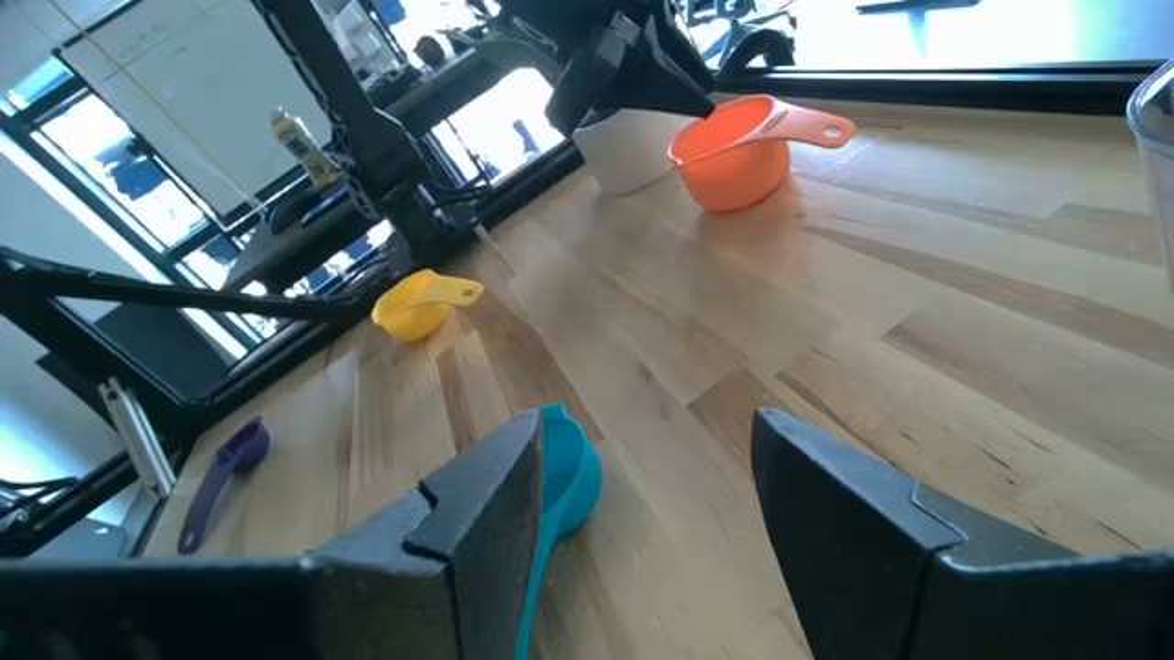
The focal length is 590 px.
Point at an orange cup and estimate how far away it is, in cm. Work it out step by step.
Pixel: (727, 153)
Edge pixels: (687, 188), (806, 108)
Size in the image = √((806 - 687)² + (188 - 108)²) = 143 px
Actual size ≈ 9.8 cm
Distance from the camera = focal length · actual size / size in the image = 590 · 9.8 / 143 = 40.4 cm
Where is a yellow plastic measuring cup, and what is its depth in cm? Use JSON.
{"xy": [409, 312], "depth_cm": 54.7}
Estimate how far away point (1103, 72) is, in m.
0.322
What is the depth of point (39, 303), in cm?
60.5
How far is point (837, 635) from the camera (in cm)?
7.7
